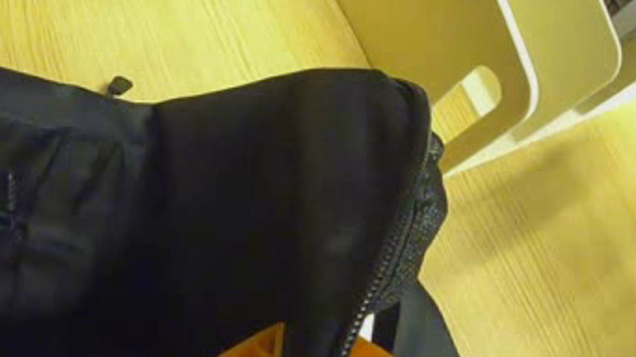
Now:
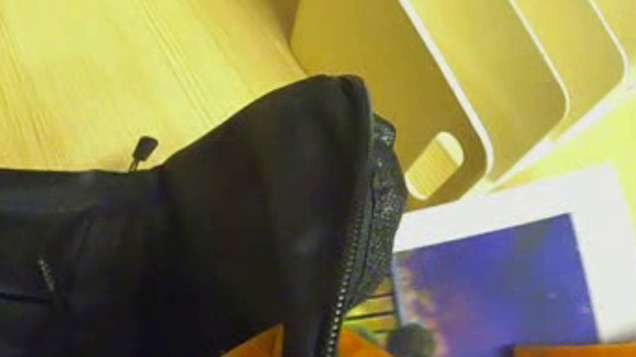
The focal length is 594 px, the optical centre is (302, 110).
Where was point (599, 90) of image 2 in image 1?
out of view
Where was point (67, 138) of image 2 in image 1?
[57, 18]
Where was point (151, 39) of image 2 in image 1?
out of view
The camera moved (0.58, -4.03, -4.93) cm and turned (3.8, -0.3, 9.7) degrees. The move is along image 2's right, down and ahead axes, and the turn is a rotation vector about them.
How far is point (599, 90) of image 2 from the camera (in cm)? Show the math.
Match in image 1: out of view, so can't triangulate
Depth ≈ 44.6 cm
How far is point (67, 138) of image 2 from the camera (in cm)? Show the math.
Match in image 1: (57, 18)
Lens distortion: too large to triangulate
Depth ≈ 42.8 cm
